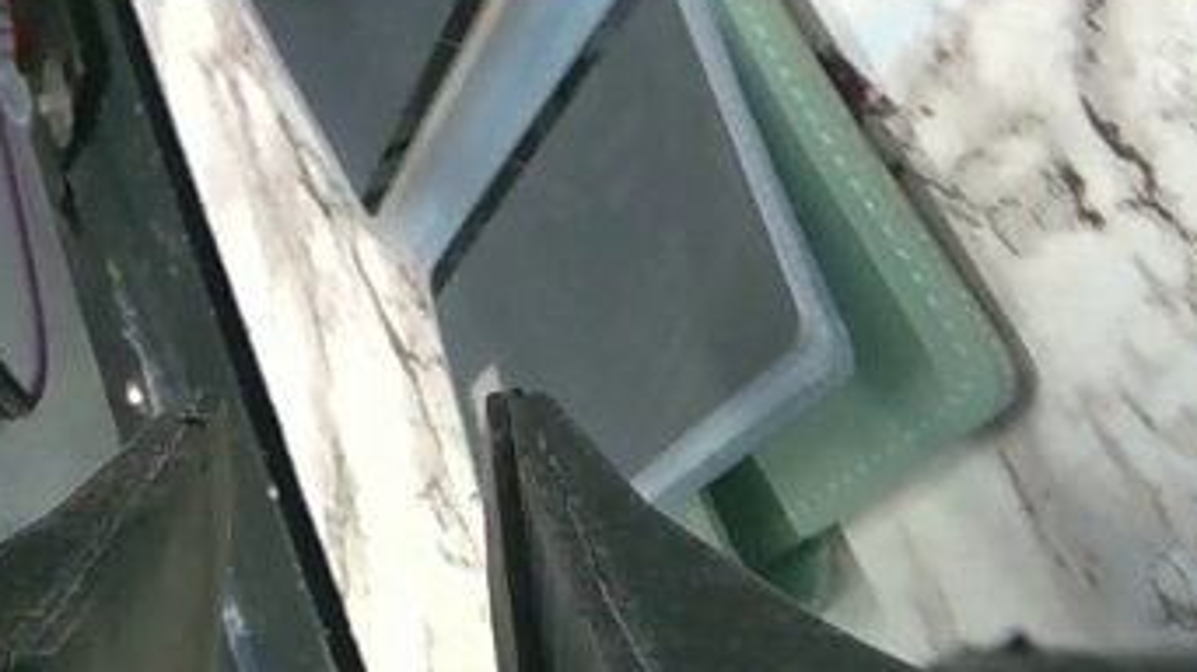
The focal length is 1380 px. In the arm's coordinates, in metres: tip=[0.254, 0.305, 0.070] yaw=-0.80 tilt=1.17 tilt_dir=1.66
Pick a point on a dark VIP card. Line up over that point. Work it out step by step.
Dark VIP card: at (610, 281)
Where the gripper would land: (674, 354)
Offset right in the picture ≈ -0.012 m
Offset up in the picture ≈ 0.006 m
Picture right, in the arm's axes = (cos(yaw), sin(yaw)) = (cos(-0.80), sin(-0.80)) = (0.697, -0.717)
Picture up, in the arm's axes = (-sin(yaw), cos(yaw)) = (0.717, 0.697)
Move = offset right × picture right + offset up × picture up = -0.012 × (0.697, -0.717) + 0.006 × (0.717, 0.697) = (-0.004, 0.013) m
Goal = tip + move = (0.254, 0.305) + (-0.004, 0.013) = (0.250, 0.318) m
Length of the move = √((-0.004)² + 0.013²) = 0.014 m
Already lined up (within 0.02 m)? 0.014 < 0.02, so yes
